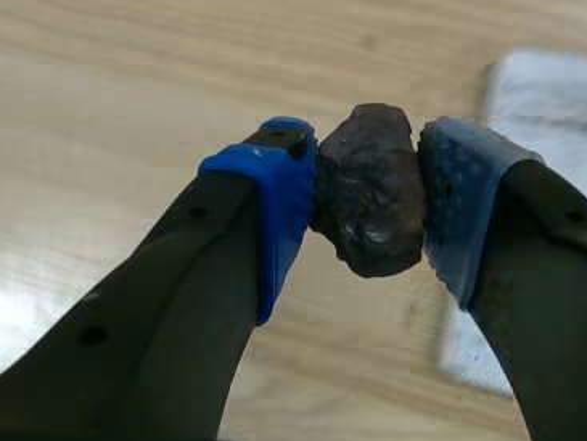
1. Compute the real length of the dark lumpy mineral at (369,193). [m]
0.036 m
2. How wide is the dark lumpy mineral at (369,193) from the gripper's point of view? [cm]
2.2 cm
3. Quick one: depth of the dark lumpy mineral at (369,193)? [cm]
12.7 cm
